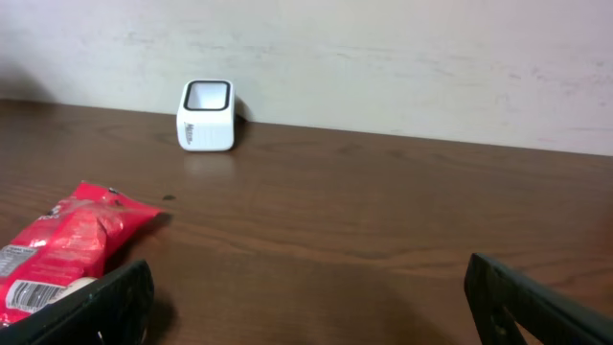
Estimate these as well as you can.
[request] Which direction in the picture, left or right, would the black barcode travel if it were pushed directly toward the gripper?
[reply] right
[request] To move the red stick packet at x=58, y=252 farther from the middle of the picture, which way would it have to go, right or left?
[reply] left
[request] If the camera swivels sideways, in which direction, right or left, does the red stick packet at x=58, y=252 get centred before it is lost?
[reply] left
